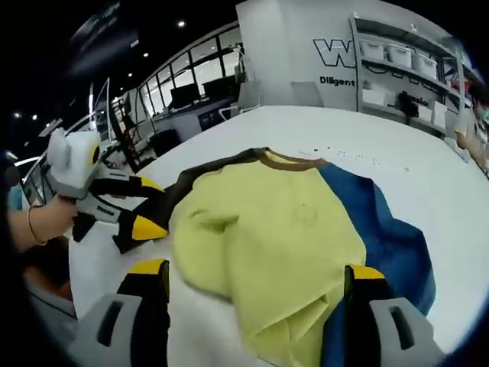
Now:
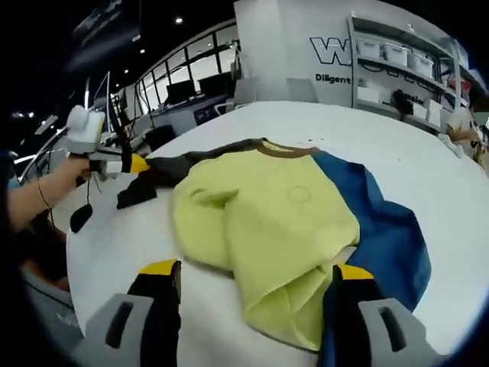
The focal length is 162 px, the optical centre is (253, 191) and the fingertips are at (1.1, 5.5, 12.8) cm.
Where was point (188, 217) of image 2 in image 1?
[189, 240]
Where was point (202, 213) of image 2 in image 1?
[202, 236]
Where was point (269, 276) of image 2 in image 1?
[271, 308]
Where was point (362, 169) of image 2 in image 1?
[370, 184]
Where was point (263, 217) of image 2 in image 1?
[266, 241]
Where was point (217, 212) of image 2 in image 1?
[217, 236]
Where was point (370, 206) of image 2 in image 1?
[378, 226]
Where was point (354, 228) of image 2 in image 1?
[360, 253]
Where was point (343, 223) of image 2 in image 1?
[349, 247]
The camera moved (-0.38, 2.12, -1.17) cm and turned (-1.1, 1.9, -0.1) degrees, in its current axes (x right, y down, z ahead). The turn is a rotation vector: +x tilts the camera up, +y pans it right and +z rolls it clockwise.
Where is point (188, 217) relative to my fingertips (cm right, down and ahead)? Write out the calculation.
In image 1: (189, 240)
Lens distortion: too large to triangulate
Depth ≈ 16.0 cm
Right of the camera ≈ -6.9 cm
Down from the camera ≈ 2.8 cm
From the fingertips = (right, down, depth) - fingertips = (-6.9, 2.8, 16.0) - (1.1, 5.5, 12.8) = (-8.0, -2.7, 3.2) cm
Between the fingers? no
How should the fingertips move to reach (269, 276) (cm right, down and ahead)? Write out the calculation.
In image 1: (271, 308)
Lens distortion: too large to triangulate
Depth ≈ 10.4 cm
Right of the camera ≈ 1.2 cm
Down from the camera ≈ 6.1 cm
From the fingertips = (right, down, depth) - fingertips = (1.2, 6.1, 10.4) - (1.1, 5.5, 12.8) = (0.1, 0.6, -2.4) cm
Between the fingers? yes
